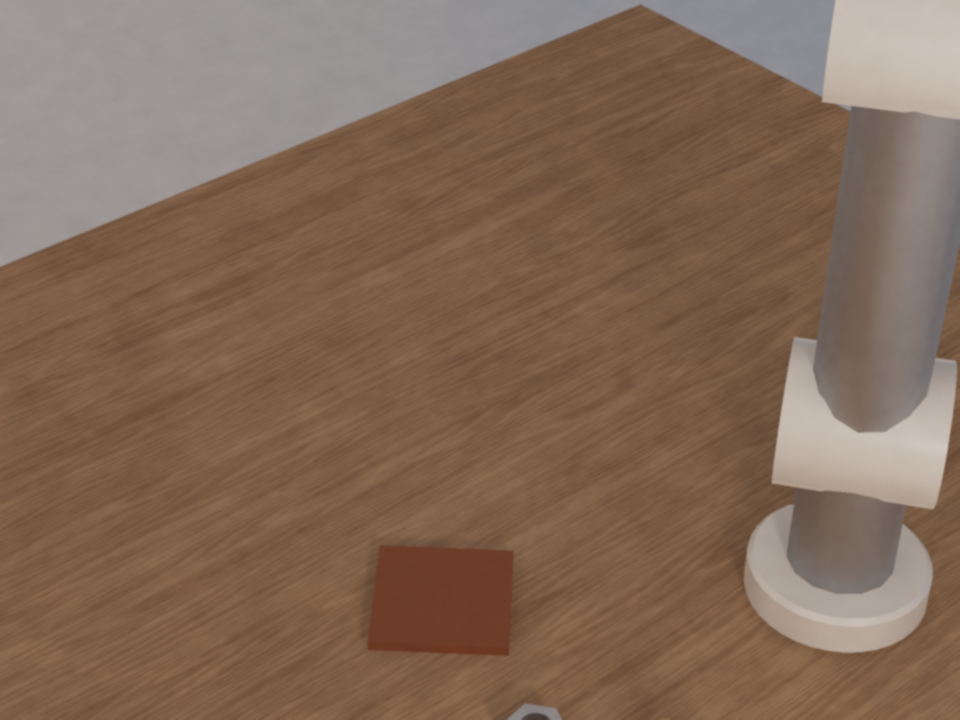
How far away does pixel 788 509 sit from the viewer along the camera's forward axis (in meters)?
1.516

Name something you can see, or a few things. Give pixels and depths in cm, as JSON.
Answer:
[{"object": "tile", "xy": [442, 600], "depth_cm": 146.8}]

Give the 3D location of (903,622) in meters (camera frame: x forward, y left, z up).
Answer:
(1.436, -0.313, -0.194)

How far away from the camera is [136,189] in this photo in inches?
134.21

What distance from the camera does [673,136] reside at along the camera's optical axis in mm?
2031

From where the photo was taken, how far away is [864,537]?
140.7 cm

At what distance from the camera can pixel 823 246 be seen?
1.871m

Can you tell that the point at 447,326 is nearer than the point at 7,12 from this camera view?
Yes

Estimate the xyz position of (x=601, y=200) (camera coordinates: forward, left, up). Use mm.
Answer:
(1931, -121, 159)

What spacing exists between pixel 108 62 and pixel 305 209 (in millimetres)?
1986

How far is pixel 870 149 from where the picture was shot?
46.36 inches

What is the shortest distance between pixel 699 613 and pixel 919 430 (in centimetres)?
24.1

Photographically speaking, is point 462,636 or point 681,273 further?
point 681,273

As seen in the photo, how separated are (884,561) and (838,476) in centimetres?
10.7

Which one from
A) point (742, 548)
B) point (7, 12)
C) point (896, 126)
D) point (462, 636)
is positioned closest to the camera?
point (896, 126)

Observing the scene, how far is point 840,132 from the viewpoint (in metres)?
2.041

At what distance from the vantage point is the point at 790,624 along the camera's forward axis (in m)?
1.440

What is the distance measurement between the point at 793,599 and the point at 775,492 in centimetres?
16.4
